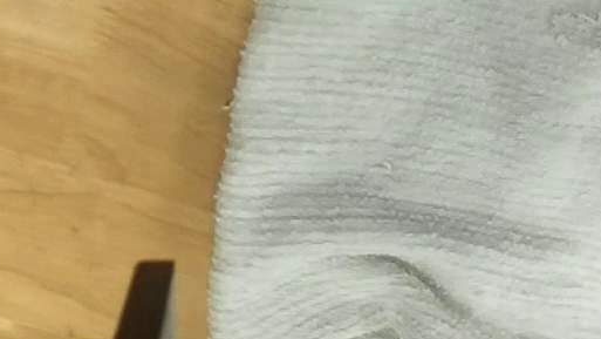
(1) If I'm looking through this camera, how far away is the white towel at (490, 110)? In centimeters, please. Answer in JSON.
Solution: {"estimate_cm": 33.8}
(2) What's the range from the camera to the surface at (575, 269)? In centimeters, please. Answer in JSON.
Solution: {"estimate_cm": 35.8}
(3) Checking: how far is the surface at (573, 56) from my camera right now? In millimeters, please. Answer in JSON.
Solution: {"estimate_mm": 334}
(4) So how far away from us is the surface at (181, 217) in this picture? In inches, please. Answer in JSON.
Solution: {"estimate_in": 13.8}
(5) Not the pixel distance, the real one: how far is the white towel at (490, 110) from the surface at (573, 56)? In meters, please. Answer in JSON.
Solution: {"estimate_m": 0.036}
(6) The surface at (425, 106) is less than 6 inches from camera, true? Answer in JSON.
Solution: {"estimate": false}
